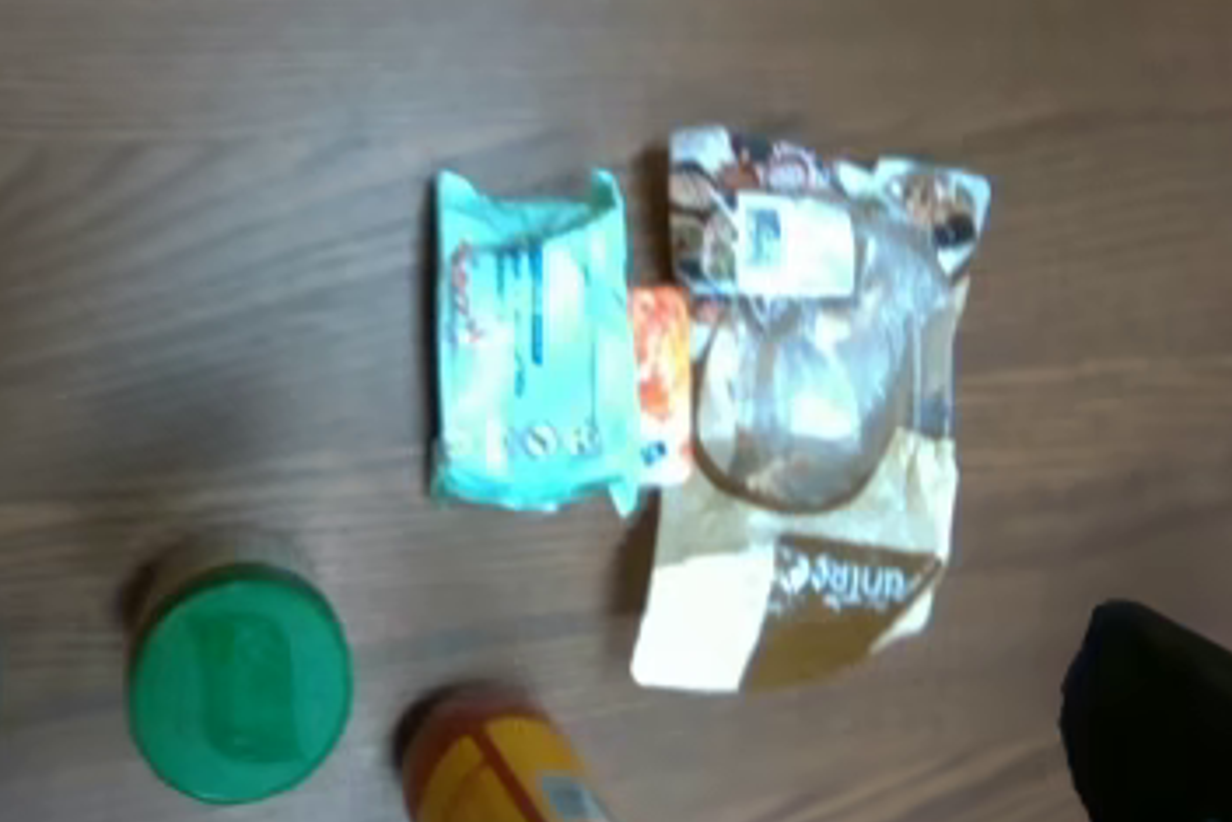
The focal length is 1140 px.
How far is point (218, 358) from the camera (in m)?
0.419
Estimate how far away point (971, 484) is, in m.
0.507
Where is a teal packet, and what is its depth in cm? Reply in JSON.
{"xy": [533, 292], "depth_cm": 41.6}
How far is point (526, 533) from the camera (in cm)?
44.8
